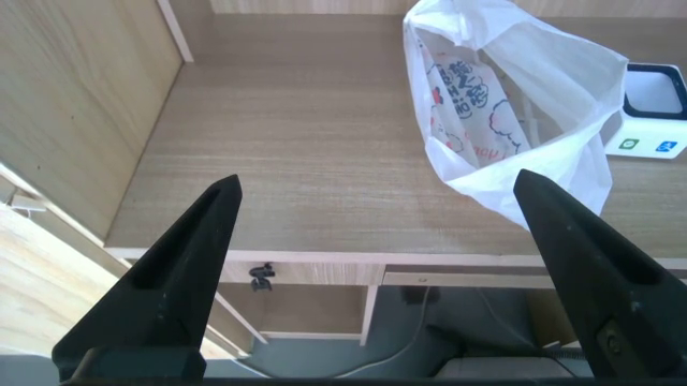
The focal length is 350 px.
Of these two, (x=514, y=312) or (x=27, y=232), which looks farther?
(x=514, y=312)

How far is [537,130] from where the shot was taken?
41.7 centimetres

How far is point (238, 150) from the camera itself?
1.476ft

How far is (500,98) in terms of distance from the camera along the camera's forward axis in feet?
1.481

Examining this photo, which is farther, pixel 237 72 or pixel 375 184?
pixel 237 72

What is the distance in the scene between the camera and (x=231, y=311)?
2.300 feet

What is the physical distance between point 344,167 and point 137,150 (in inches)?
9.96

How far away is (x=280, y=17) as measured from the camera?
2.003 ft

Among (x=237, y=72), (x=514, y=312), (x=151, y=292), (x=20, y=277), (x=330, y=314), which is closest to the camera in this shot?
(x=151, y=292)

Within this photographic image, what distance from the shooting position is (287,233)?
386 millimetres

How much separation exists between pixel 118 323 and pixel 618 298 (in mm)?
106

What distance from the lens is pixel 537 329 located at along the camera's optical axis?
961 mm

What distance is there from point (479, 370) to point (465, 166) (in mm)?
774

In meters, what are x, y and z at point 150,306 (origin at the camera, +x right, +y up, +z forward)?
(-0.039, -0.021, 0.075)

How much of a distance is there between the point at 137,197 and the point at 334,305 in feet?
2.036

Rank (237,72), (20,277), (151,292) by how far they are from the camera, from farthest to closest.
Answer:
(237,72) > (20,277) > (151,292)

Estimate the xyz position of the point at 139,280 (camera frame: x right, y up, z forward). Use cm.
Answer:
(-4.5, -1.8, 8.2)

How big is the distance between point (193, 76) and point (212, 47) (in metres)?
0.071

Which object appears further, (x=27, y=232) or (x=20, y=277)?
(x=20, y=277)

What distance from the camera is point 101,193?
1.243 feet

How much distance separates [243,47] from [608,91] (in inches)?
19.26

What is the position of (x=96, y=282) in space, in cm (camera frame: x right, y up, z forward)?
(-29.0, -9.5, 43.3)

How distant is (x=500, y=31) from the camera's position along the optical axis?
17.39 inches
